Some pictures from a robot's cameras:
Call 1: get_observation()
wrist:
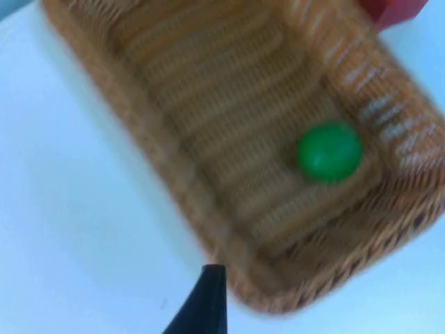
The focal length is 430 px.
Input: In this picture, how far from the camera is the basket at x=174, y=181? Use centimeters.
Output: 27.4 centimeters.
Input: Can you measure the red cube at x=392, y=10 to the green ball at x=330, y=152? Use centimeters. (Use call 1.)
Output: 12.6 centimeters.
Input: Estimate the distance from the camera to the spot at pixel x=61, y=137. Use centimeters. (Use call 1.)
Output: 34.8 centimeters.
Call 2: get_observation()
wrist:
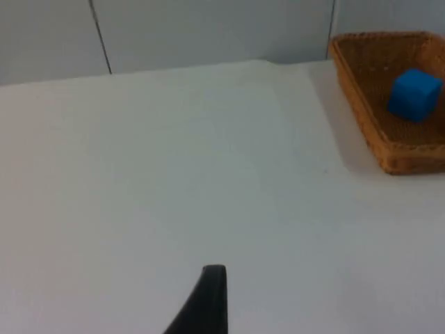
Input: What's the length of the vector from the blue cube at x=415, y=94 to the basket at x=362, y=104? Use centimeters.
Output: 7.9 centimeters.
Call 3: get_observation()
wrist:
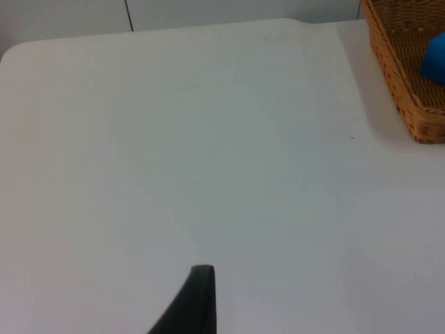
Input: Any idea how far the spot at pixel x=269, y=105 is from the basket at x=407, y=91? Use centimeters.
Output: 18.1 centimeters.
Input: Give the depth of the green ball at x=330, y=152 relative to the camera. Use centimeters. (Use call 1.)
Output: 32.7 centimeters.
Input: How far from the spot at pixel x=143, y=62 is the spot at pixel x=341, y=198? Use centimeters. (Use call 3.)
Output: 39.0 centimeters.
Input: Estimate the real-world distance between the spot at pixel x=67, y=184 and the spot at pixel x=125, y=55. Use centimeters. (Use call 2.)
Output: 27.9 centimeters.
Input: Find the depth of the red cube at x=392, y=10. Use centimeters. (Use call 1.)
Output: 34.3 centimeters.
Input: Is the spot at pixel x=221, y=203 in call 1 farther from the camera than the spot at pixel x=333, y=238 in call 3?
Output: Nope.
